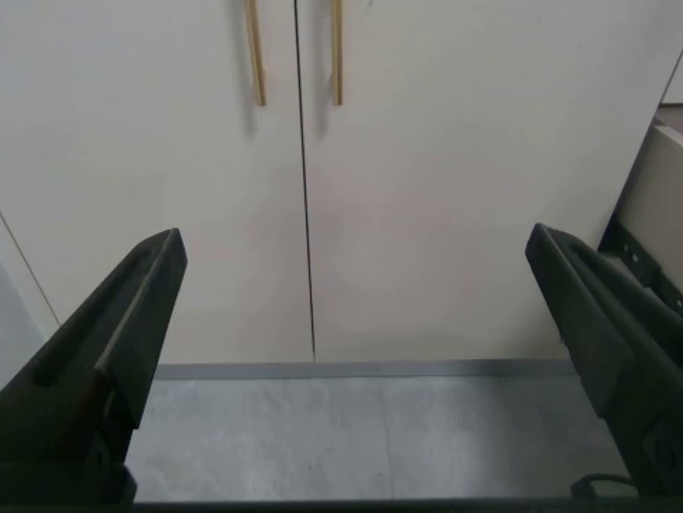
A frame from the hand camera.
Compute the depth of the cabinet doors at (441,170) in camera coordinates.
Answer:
Approximately 570mm
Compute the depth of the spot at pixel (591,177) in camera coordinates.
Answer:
Approximately 584mm
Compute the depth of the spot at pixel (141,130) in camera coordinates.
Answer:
Approximately 525mm
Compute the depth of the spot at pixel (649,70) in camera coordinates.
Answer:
Approximately 507mm
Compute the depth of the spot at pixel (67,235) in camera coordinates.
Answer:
Approximately 609mm
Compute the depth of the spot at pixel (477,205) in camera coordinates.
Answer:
Approximately 604mm
